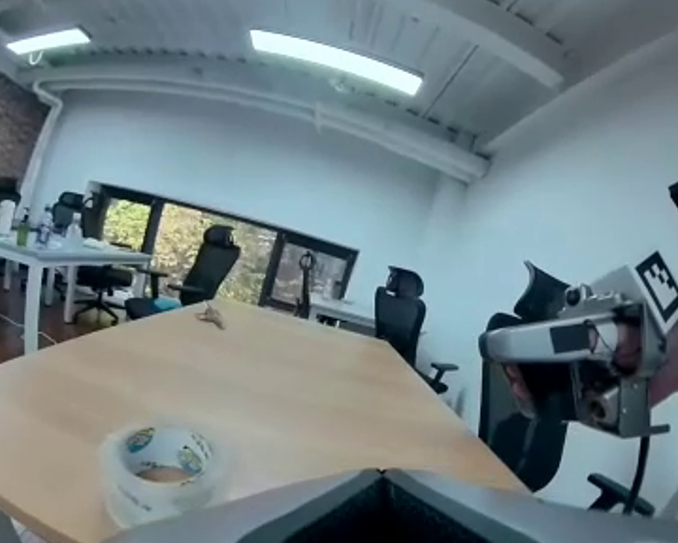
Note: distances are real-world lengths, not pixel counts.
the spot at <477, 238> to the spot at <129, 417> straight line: 239cm.
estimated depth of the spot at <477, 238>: 217cm.
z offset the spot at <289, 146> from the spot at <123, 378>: 261cm.
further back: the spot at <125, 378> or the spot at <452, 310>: The spot at <452, 310>.
